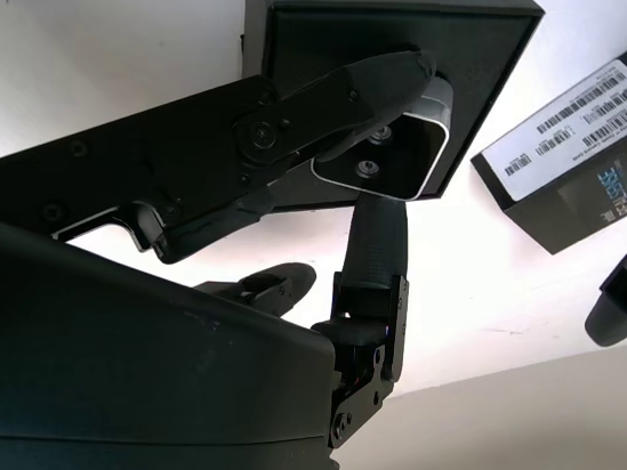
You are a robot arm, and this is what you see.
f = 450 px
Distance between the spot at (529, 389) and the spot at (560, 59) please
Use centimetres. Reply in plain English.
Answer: It's about 66.2 centimeters.
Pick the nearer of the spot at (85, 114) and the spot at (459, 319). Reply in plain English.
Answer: the spot at (85, 114)
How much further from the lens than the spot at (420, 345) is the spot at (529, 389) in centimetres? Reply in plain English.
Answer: By about 24.7 centimeters.
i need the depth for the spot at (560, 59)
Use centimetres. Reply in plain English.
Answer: It's about 20.7 centimeters away.
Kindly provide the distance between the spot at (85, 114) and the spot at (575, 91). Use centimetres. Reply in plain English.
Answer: Best guess: 22.6 centimeters.
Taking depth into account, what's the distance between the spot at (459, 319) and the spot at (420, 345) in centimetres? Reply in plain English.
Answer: About 6.0 centimeters, straight-line.
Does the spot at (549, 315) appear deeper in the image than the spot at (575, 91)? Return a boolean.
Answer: true
